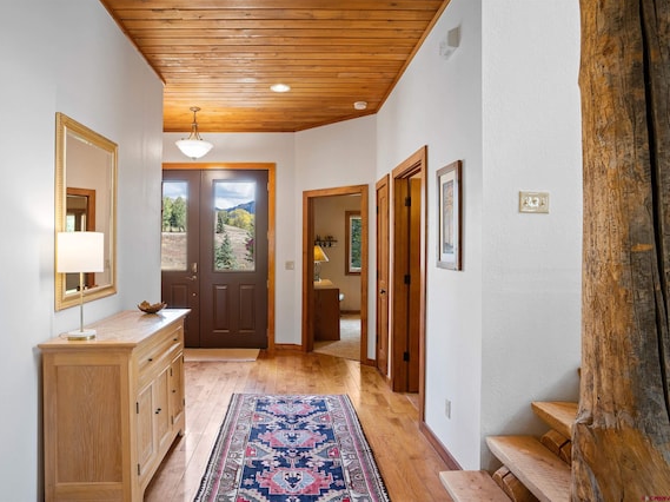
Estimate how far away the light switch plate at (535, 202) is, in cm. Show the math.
Edges: (518, 202), (549, 202)
Real size ≈ 15.2 cm
Size in the image = 549 − 518 = 31 px
Focal length ≈ 480 px
Distance from the camera = focal length × real size / size in the image = 480 × 15.2 / 31 = 235.4 cm
